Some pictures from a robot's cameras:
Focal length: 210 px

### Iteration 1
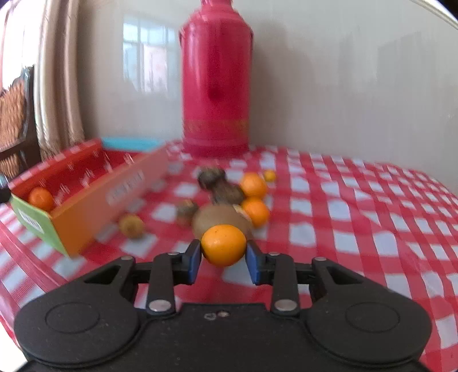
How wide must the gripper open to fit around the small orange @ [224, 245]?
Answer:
2.7 centimetres

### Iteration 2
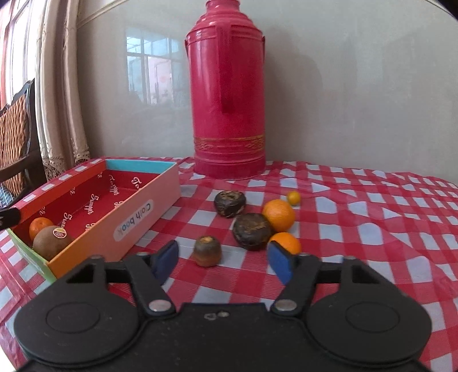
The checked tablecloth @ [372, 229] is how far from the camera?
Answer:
22.3 centimetres
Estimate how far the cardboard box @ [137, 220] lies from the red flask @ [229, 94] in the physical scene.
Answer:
23.0 centimetres
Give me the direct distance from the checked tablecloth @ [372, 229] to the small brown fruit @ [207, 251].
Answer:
21.0 centimetres
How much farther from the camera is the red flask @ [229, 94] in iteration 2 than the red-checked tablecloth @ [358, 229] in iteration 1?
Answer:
8.2 centimetres
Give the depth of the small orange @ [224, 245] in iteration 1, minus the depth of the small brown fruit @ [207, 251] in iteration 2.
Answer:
-7.5 centimetres
